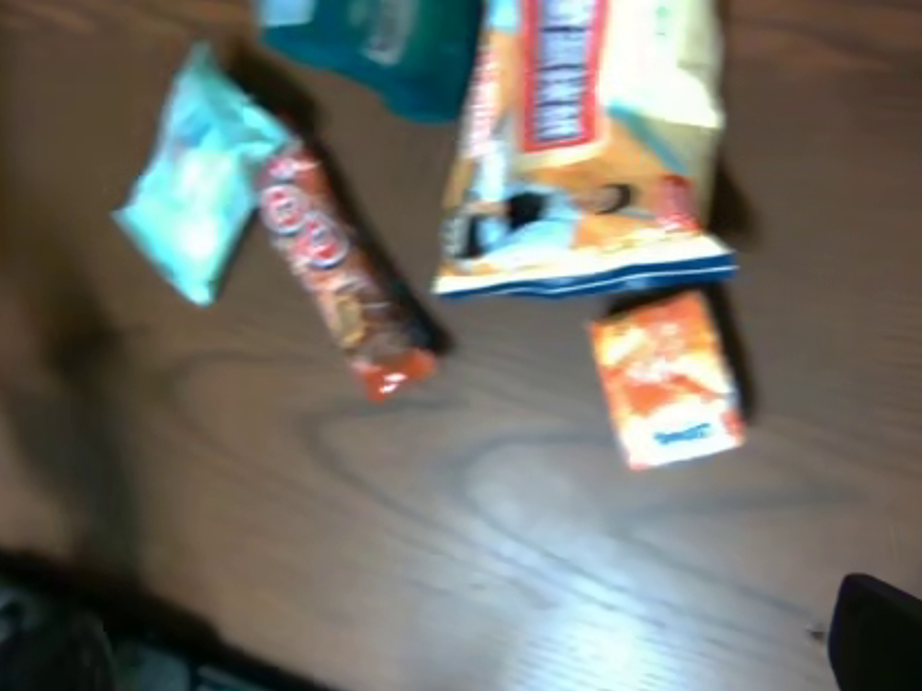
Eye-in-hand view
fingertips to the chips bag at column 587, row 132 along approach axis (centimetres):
26.9
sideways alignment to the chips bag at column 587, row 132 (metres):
right: 0.061
